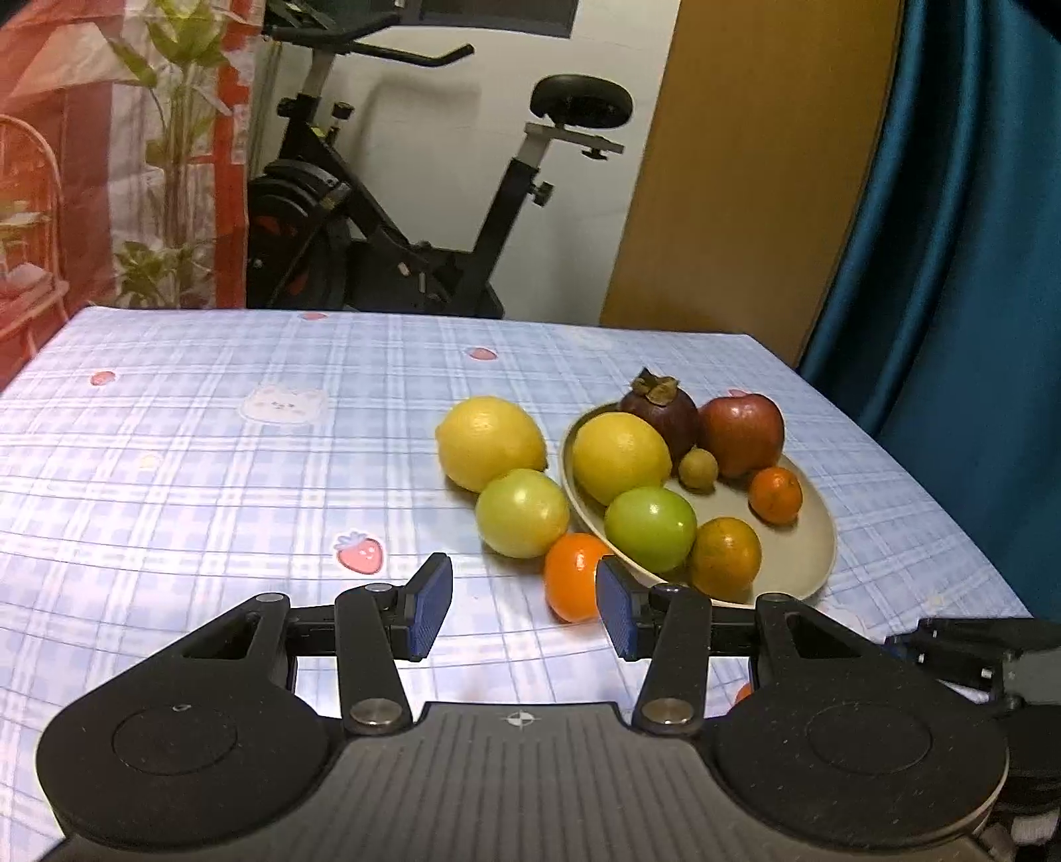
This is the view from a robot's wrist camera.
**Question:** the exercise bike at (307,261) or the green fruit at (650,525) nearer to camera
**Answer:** The green fruit

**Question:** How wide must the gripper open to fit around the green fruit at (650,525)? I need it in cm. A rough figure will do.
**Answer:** 5 cm

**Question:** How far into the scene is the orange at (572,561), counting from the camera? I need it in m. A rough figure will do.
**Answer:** 0.23 m

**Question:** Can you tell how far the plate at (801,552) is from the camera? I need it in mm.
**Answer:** 290 mm

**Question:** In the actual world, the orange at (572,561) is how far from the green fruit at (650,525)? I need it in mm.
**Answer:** 46 mm

